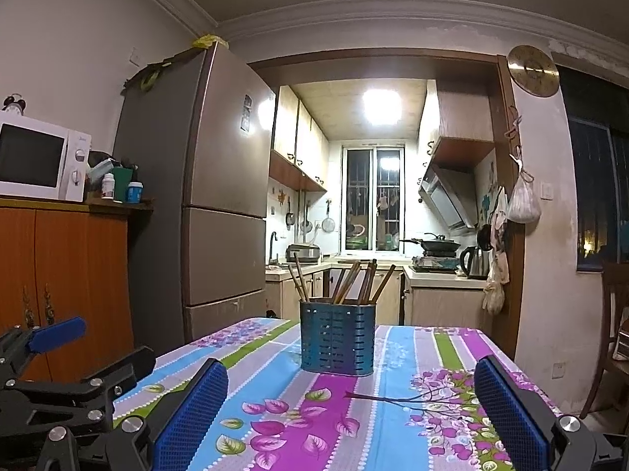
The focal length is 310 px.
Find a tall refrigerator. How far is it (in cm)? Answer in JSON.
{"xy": [195, 139], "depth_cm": 93.0}
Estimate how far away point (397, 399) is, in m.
0.464
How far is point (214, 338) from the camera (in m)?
0.762
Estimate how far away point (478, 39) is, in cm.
134.9
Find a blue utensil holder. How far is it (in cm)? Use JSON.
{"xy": [338, 335], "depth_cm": 56.9}
